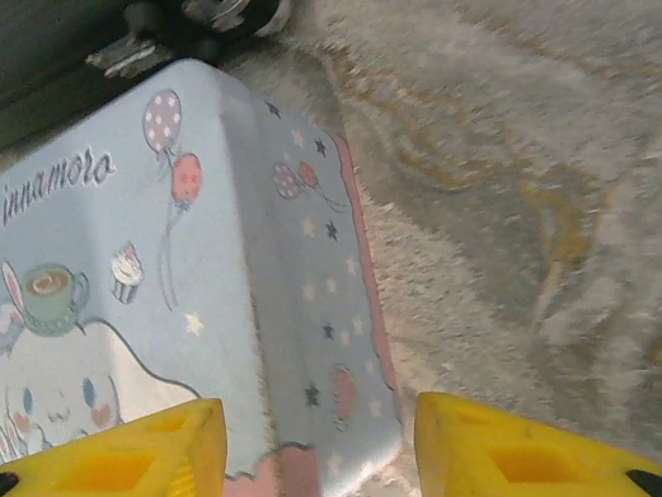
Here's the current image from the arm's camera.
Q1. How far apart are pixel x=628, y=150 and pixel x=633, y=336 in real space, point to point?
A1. Roughly 2.1 inches.

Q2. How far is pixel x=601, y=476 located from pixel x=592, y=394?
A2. They're about 3.6 inches apart.

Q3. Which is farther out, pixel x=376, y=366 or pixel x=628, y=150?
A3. Pixel x=376, y=366, by depth.

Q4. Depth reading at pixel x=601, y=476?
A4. Around 2.5 inches.

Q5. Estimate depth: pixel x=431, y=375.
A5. It's 6.7 inches away.

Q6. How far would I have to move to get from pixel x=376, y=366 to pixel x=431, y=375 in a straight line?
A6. Looks like 0.8 inches.

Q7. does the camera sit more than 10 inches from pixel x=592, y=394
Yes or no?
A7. No.

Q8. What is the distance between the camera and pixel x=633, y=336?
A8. About 5.5 inches.

